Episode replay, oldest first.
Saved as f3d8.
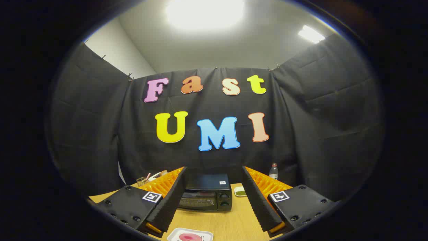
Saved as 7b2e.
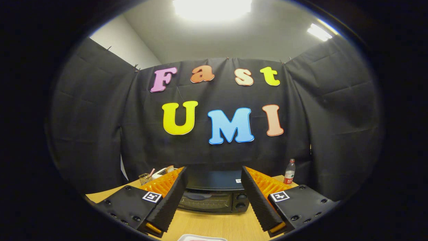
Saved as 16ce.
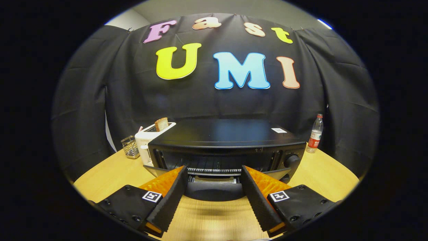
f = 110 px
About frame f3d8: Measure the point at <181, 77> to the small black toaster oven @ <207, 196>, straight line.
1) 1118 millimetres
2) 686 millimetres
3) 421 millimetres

1

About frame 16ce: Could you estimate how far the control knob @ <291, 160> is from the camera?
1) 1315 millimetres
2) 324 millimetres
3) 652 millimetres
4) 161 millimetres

4

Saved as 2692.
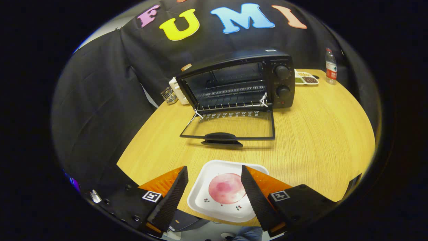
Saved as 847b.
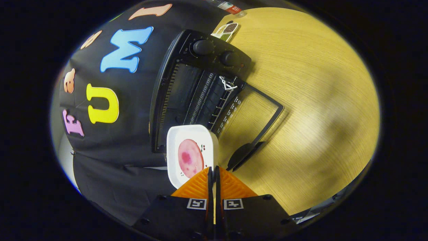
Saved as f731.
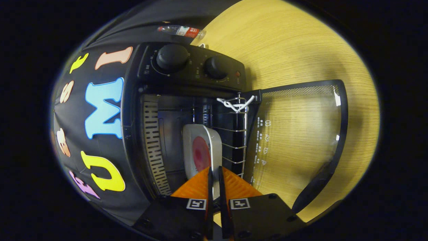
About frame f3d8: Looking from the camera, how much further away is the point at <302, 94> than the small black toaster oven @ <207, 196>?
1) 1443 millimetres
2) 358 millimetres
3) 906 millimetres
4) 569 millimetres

2

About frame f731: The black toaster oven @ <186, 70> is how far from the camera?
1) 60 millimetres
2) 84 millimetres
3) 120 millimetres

3

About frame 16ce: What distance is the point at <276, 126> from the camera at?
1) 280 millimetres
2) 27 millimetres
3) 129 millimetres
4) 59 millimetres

1

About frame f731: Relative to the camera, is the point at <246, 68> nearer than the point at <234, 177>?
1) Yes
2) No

2

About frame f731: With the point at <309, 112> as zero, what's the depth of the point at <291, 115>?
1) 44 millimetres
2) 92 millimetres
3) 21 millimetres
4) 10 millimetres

3

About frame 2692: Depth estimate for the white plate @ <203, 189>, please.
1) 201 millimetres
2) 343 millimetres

1

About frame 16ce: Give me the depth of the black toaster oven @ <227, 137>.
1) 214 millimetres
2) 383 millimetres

1

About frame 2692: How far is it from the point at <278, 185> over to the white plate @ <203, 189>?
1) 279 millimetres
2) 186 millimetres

2

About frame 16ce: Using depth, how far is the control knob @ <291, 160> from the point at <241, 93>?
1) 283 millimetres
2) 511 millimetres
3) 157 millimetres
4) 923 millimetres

2

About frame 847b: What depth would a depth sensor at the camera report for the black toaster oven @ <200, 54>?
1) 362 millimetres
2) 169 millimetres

2

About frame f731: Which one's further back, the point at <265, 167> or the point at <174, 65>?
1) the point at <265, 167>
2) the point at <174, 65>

1

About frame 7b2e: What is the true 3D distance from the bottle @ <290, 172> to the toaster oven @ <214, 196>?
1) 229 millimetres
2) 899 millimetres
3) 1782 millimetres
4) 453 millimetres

4

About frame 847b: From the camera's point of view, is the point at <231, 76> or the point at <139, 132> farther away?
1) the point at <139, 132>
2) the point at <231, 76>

1

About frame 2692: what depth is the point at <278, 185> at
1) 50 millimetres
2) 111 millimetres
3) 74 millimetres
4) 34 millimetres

3

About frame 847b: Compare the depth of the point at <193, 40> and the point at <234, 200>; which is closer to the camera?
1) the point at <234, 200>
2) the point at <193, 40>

1

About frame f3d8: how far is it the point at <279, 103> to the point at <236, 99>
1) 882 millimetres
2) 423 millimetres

2

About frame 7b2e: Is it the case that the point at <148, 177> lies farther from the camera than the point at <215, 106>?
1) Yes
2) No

2

